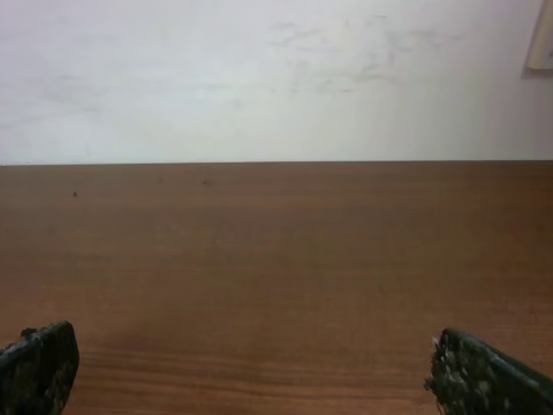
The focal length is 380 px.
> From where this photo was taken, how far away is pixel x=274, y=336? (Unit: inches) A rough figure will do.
About 12 in
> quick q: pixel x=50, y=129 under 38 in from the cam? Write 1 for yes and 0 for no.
1
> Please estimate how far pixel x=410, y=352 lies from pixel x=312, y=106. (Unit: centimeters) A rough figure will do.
About 40 cm
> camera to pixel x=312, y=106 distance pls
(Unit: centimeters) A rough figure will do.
About 58 cm
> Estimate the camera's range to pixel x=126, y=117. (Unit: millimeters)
About 596 mm
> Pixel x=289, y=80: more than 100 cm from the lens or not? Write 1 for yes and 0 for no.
0
